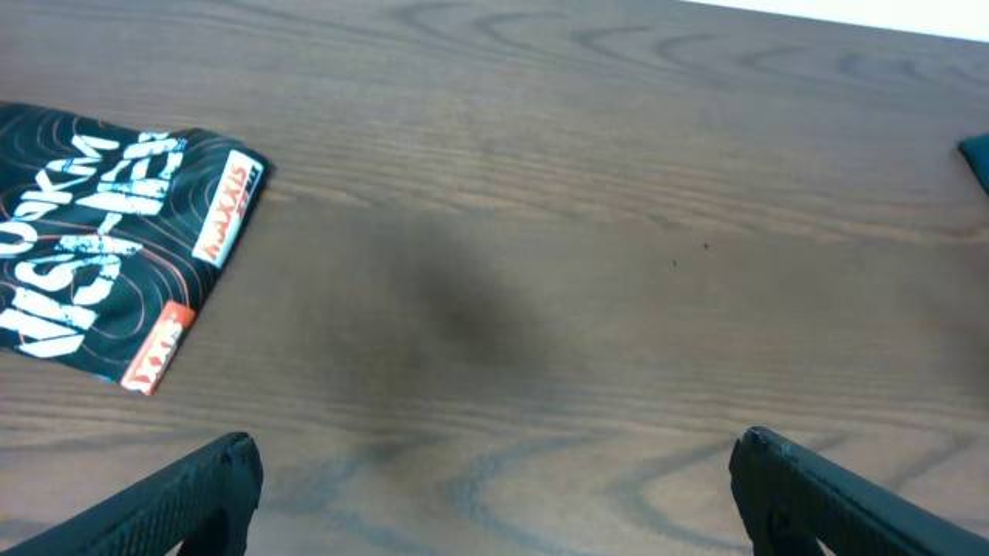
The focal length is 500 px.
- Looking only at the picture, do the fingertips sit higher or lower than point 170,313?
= lower
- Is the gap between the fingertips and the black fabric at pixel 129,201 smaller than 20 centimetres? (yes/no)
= no
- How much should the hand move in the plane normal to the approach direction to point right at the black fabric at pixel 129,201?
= 25.1 centimetres to the left, 2.9 centimetres down
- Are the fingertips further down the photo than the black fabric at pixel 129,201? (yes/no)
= yes
